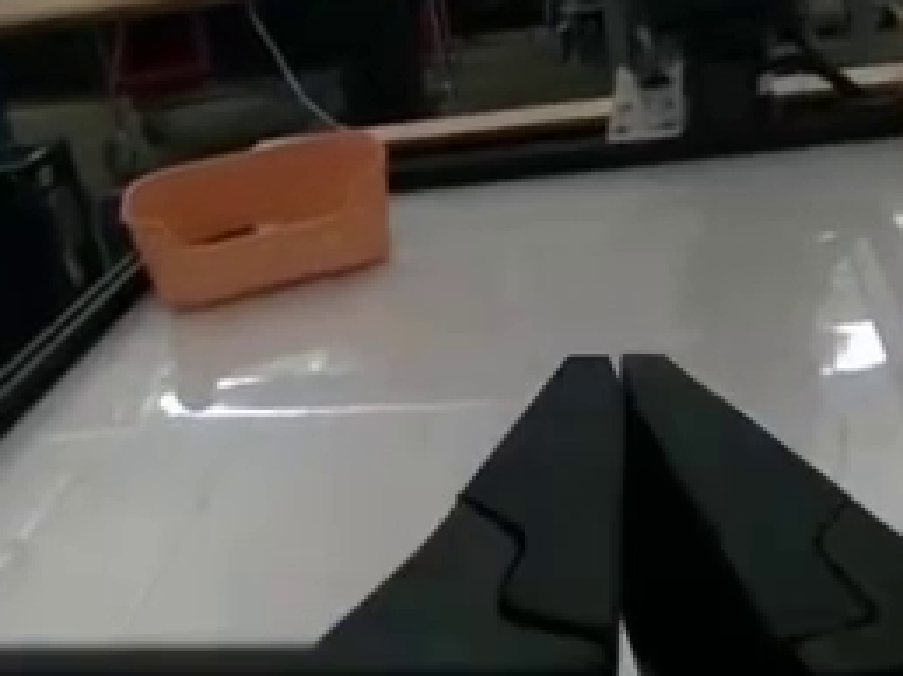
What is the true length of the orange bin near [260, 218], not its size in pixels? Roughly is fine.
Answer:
14 centimetres.
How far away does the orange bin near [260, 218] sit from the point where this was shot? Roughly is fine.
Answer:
70 centimetres.
